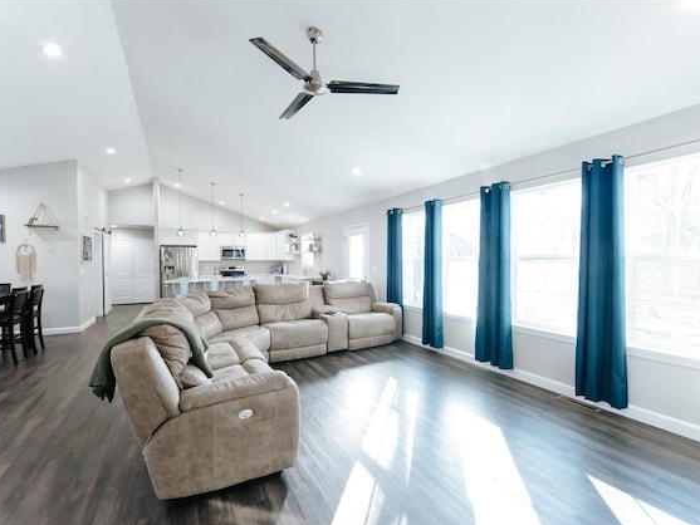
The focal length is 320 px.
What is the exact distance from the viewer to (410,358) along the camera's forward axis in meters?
4.45

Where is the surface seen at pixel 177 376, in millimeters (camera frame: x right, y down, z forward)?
(-1105, 730, 2056)

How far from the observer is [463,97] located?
9.61ft

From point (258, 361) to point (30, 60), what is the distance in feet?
12.2

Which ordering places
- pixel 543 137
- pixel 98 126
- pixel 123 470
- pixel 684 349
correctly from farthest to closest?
pixel 98 126, pixel 543 137, pixel 684 349, pixel 123 470

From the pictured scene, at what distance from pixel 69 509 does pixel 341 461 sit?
1531 mm

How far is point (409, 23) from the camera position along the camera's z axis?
229 cm

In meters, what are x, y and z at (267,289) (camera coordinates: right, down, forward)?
(-1.25, 0.41, 4.83)

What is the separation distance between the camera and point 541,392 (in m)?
3.30

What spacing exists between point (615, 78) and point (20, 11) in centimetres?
469

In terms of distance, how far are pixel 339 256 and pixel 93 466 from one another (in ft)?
19.4

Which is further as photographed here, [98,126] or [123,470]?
[98,126]

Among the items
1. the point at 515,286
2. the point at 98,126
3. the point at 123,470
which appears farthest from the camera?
the point at 98,126

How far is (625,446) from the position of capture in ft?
7.72

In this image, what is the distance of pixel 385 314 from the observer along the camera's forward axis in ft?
17.1

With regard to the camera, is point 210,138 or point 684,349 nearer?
point 684,349

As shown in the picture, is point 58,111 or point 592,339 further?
point 58,111

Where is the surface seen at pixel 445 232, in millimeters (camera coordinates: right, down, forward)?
(1449, -448, 4874)

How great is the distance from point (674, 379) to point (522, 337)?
1.28 m

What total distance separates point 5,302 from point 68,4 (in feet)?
12.3

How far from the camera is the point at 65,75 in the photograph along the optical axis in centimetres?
351

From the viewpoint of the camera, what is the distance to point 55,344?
5.06 metres

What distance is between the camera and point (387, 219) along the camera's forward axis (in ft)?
19.0
